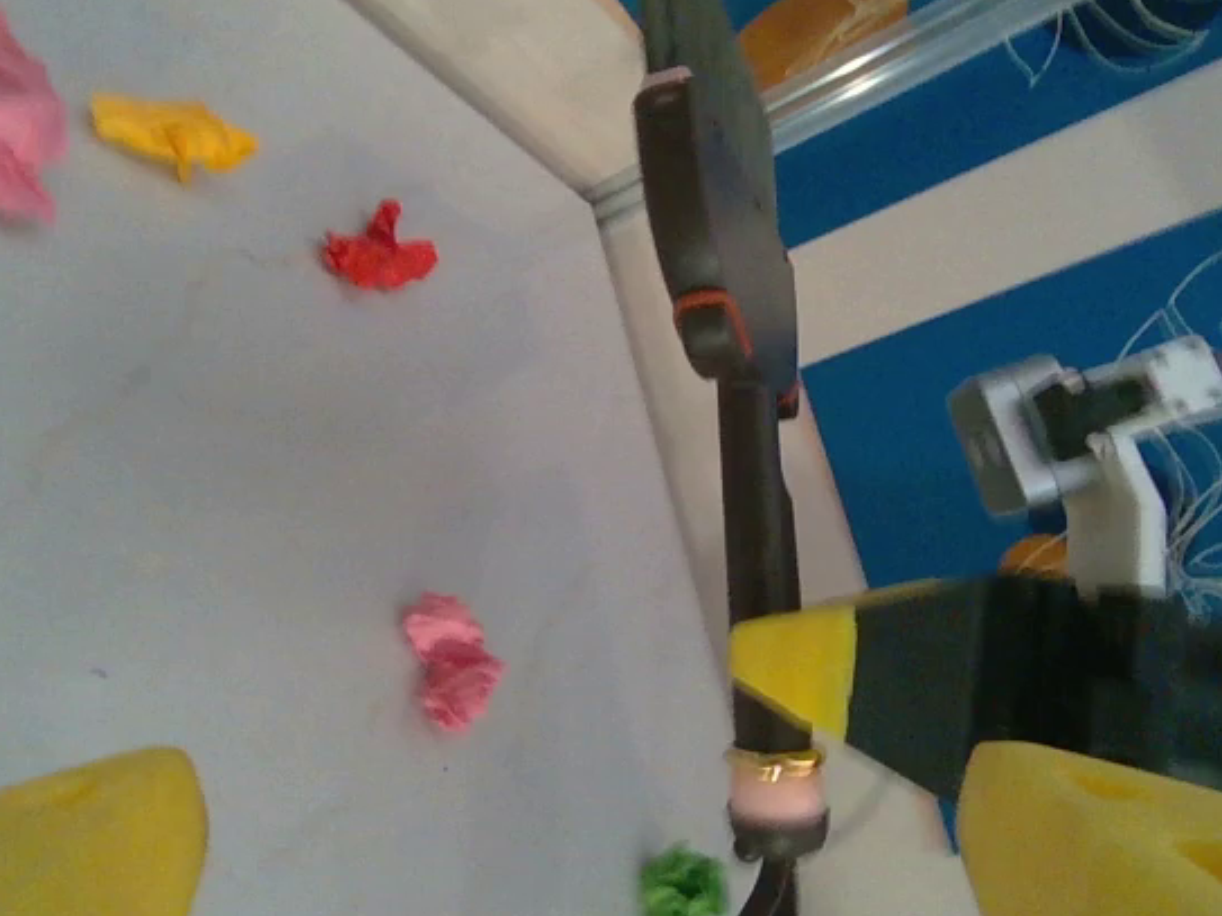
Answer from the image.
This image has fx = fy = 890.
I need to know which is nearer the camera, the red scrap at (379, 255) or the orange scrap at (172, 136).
the orange scrap

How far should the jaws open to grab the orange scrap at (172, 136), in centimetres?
approximately 2.8 centimeters

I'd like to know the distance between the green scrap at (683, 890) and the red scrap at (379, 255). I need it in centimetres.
approximately 39.5 centimeters

